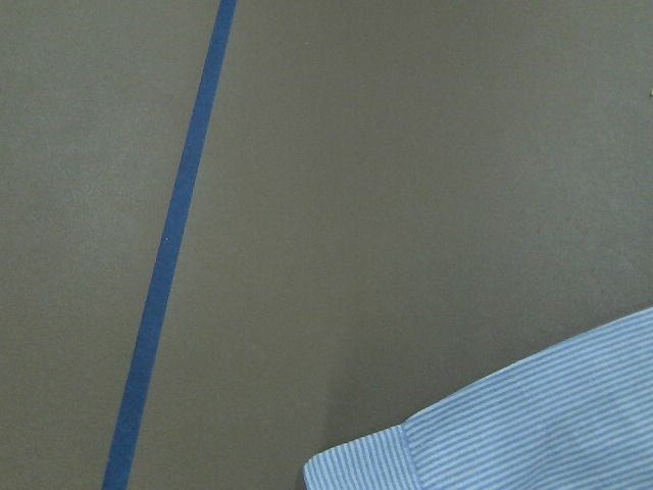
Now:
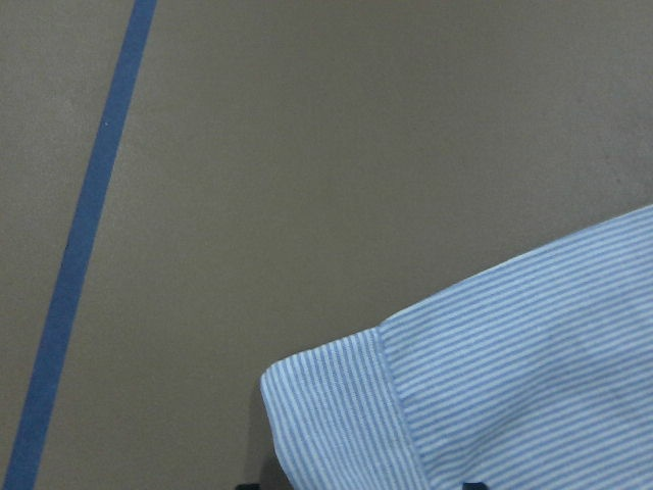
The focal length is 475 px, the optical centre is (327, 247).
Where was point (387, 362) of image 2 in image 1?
[411, 456]
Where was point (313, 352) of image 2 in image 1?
[349, 446]
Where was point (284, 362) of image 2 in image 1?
[324, 455]
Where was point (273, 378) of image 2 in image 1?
[315, 469]
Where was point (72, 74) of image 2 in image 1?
[137, 190]
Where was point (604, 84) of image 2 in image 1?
[589, 204]
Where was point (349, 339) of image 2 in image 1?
[379, 435]
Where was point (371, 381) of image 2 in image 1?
[398, 472]
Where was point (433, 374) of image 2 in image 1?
[450, 466]
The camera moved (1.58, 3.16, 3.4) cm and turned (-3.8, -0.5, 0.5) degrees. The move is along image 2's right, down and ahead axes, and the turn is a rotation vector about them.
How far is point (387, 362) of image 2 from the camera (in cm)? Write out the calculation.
Match in image 1: (411, 456)
Lens distortion: small
Corrected for the turn = (411, 456) rotated by (3.8, 0.5, -0.5) degrees = (415, 419)
Parallax in y = 419 - 362 = 57 px
Pixels from centre = 419 - 247 = 172 px
Depth = (focal length * move down - pixels from centre * move ahead) / parallax = (475 * 3.16 - 172 * 3.4) / 57 = (1501 - 584.8) / 57 = 916.2 / 57 = 16.1 cm
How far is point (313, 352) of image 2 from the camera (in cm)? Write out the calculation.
Match in image 1: (349, 446)
Lens distortion: small
Corrected for the turn = (349, 446) rotated by (3.8, 0.5, -0.5) degrees = (354, 410)
Parallax in y = 410 - 352 = 58 px
Pixels from centre = 410 - 247 = 163 px
Depth = (focal length * move down - pixels from centre * move ahead) / parallax = (475 * 3.16 - 163 * 3.4) / 58 = (1501 - 554.2) / 58 = 946.8 / 58 = 16.3 cm
